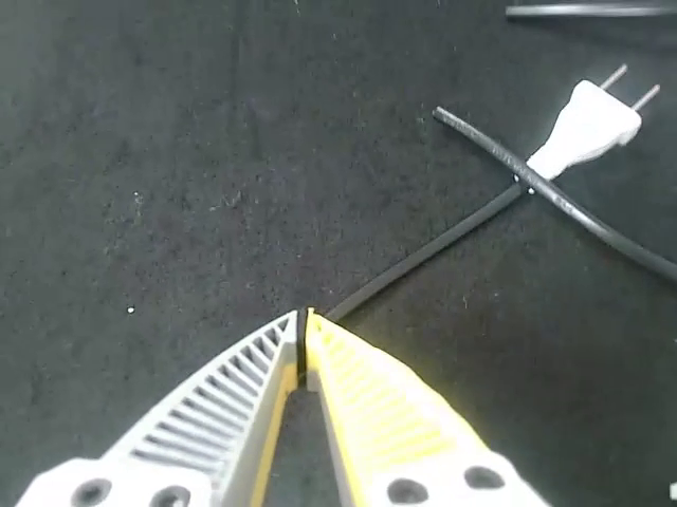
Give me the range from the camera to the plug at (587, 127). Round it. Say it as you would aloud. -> Sixteen centimetres.
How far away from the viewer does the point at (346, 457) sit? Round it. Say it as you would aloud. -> Eight centimetres.
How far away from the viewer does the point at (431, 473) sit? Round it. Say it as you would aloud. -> Seven centimetres.
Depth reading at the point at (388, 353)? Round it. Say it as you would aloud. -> Sixteen centimetres.
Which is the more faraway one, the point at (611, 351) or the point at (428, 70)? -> The point at (428, 70).
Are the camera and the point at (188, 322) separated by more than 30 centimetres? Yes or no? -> No.
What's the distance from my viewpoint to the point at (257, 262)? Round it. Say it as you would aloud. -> Eighteen centimetres.
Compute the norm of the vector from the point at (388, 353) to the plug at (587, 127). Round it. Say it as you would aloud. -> Ten centimetres.
